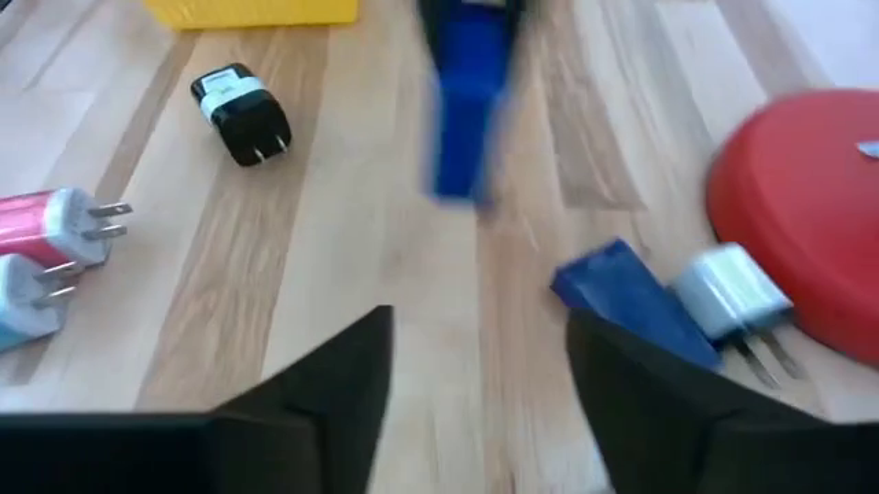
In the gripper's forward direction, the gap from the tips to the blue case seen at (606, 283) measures 68 mm.
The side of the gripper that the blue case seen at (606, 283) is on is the right.
